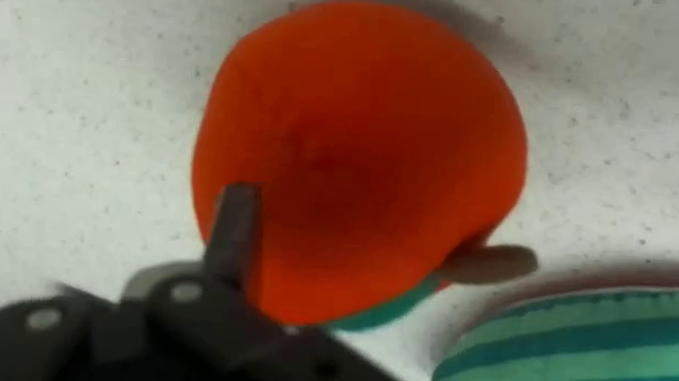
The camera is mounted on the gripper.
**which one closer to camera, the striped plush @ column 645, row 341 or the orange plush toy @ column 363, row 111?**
orange plush toy

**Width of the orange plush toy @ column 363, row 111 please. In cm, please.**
8.0

